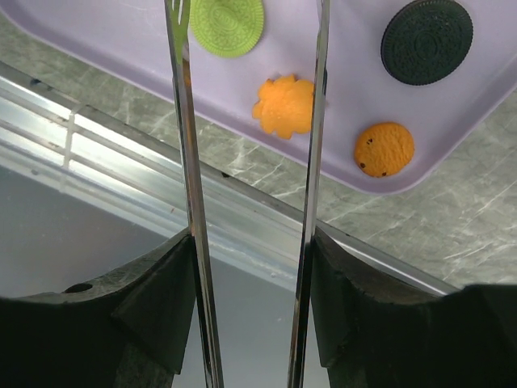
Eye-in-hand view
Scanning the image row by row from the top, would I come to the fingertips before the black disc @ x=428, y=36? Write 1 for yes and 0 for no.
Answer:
0
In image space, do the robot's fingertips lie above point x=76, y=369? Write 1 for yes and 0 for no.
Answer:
1
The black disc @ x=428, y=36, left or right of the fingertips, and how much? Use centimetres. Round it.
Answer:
right: 9 centimetres
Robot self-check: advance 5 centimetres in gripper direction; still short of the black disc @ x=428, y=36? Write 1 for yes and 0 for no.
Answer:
1
